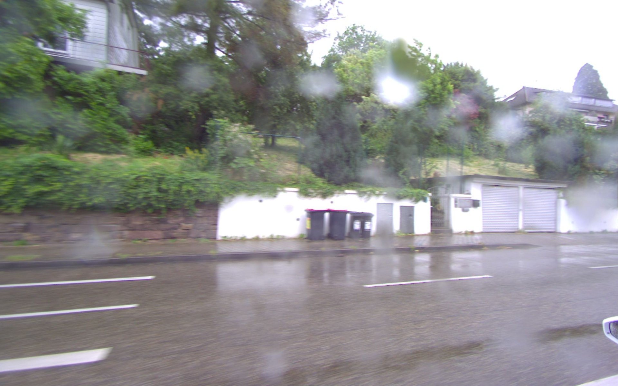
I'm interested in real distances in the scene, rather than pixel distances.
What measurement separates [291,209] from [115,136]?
7.64 metres

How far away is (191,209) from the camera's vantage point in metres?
9.79

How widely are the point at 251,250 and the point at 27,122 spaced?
8901 millimetres

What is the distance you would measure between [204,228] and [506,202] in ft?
45.6

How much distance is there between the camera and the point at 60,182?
27.4ft

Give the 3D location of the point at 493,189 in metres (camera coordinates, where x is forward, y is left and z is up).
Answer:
(15.11, -8.71, 0.25)

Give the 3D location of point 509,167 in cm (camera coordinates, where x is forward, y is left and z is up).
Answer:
(2725, -1702, 228)

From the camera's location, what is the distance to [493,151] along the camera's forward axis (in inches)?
1399

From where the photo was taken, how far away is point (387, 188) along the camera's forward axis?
12.7 meters

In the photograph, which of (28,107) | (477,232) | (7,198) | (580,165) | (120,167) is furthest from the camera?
(580,165)

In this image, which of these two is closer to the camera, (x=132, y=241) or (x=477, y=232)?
(x=132, y=241)

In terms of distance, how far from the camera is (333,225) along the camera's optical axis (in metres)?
11.1

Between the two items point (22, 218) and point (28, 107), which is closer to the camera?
point (22, 218)

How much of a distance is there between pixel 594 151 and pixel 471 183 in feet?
28.3

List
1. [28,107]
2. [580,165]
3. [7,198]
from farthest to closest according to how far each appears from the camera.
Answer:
[580,165] → [28,107] → [7,198]

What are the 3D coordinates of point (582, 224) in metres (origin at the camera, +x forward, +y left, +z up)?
(16.91, -14.49, -1.51)

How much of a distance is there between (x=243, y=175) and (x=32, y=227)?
5.77 meters

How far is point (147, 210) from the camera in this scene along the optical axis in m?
9.29

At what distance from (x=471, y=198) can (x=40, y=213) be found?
15.8m

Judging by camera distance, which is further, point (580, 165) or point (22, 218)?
point (580, 165)

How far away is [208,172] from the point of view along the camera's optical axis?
10.6 metres

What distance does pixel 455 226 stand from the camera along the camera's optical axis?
14057mm

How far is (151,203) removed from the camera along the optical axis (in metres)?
9.29
